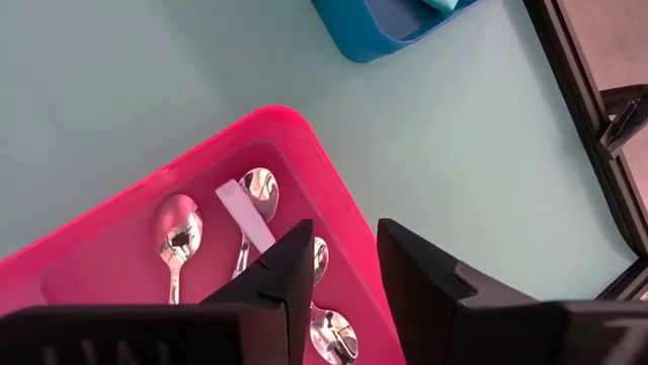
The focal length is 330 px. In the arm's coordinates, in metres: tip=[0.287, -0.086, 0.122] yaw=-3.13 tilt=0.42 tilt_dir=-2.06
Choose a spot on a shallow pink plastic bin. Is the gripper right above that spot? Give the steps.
Shallow pink plastic bin: at (93, 264)
Where the gripper would land: (298, 213)
Offset right in the picture ≈ -0.125 m
Offset up in the picture ≈ -0.029 m
Picture right, in the arm's axes = (cos(yaw), sin(yaw)) = (cos(-3.13), sin(-3.13)) = (-1.000, -0.012)
Picture up, in the arm's axes = (-sin(yaw), cos(yaw)) = (0.012, -1.000)
Move = offset right * picture right + offset up * picture up = -0.125 * (-1.000, -0.012) + (-0.029) * (0.012, -1.000) = (0.125, 0.031) m
New position = tip + move = (0.287, -0.086) + (0.125, 0.031) = (0.412, -0.055) m
Distance to move = sqrt(0.125^2 + 0.031^2) = 0.129 m
Lined up (within 0.02 m)? 0.129 >= 0.02, so no
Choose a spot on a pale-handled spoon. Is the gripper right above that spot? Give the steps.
Pale-handled spoon: at (257, 181)
Where the gripper would land: (298, 213)
Offset right in the picture ≈ -0.029 m
Offset up in the picture ≈ 0.022 m
Picture right, in the arm's axes = (cos(yaw), sin(yaw)) = (cos(-3.13), sin(-3.13)) = (-1.000, -0.012)
Picture up, in the arm's axes = (-sin(yaw), cos(yaw)) = (0.012, -1.000)
Move = offset right * picture right + offset up * picture up = -0.029 * (-1.000, -0.012) + 0.022 * (0.012, -1.000) = (0.029, -0.022) m
New position = tip + move = (0.287, -0.086) + (0.029, -0.022) = (0.316, -0.108) m
Distance to move = sqrt(0.029^2 + (-0.022)^2) = 0.036 m
Lined up (within 0.02 m)? 0.036 >= 0.02, so no
